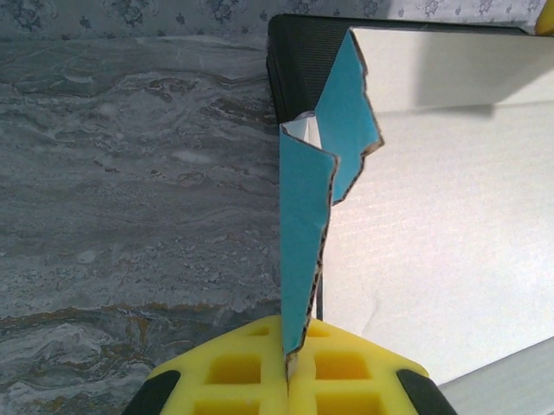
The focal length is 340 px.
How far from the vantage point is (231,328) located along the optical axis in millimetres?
193

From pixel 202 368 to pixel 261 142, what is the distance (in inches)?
10.31

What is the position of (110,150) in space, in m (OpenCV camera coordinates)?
(-0.145, -0.049, 0.286)

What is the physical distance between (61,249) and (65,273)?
0.020 metres

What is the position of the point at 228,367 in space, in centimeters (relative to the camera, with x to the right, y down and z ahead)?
(-1.1, 3.4, 7.2)

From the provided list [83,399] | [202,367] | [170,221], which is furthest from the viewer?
[170,221]

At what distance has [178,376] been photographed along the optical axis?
2.43 inches

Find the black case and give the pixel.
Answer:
(298, 61)

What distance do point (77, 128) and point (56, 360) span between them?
0.208 metres

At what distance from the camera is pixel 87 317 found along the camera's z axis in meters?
0.190

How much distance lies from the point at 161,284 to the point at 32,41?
15.42 inches

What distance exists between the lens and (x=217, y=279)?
213 mm

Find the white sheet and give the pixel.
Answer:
[433, 225]

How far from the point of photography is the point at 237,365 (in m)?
0.071

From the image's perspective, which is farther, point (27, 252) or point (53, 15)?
point (53, 15)

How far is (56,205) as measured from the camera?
24.1 cm

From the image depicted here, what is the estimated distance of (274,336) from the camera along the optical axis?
0.249ft

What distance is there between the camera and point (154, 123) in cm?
31.6

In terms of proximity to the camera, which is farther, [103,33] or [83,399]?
[103,33]
